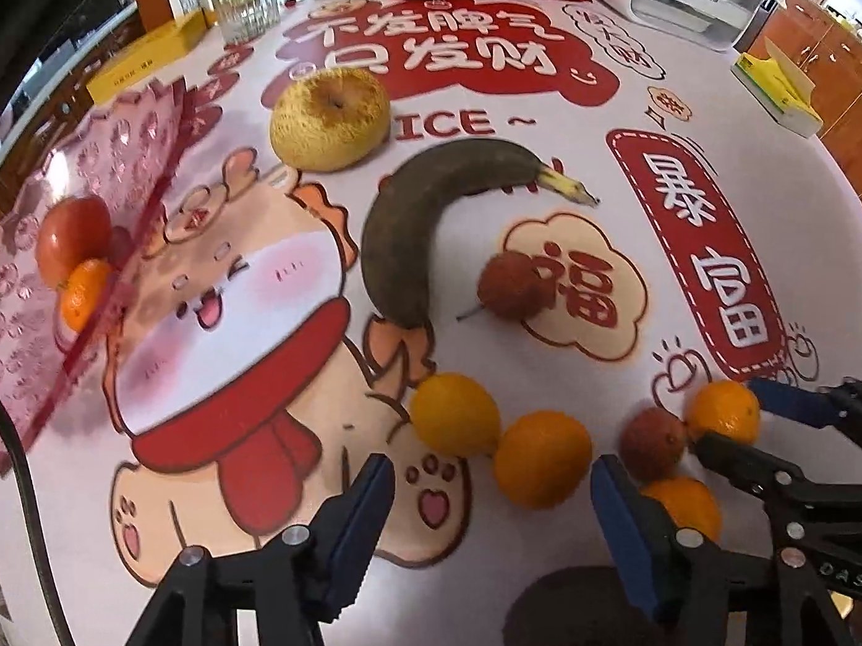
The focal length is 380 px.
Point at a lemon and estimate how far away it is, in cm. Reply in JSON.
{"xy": [454, 414], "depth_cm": 14.1}
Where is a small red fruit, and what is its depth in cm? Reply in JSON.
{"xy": [509, 285], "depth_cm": 16.0}
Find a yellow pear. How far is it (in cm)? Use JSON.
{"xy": [329, 118], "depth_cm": 15.4}
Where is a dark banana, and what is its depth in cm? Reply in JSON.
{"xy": [417, 224], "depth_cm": 16.6}
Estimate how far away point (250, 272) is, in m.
0.171
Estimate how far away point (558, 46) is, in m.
0.286
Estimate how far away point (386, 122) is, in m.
0.183
